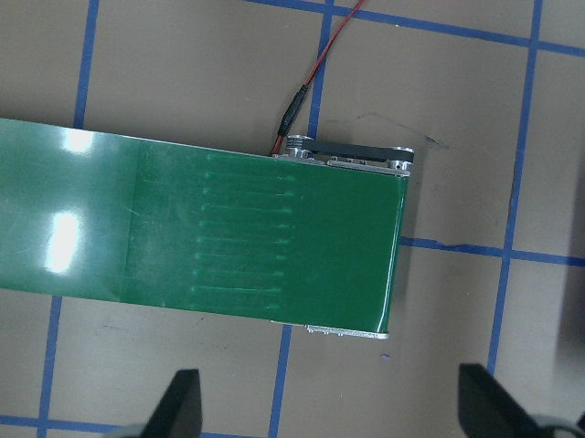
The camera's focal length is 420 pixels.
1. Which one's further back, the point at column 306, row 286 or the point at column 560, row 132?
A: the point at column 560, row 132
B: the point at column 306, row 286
A
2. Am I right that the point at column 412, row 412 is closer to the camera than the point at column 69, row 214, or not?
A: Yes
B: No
B
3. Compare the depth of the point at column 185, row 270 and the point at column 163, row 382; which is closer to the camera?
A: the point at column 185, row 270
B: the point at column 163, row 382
A
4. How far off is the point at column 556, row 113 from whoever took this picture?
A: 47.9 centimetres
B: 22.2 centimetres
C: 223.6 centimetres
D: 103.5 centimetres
A
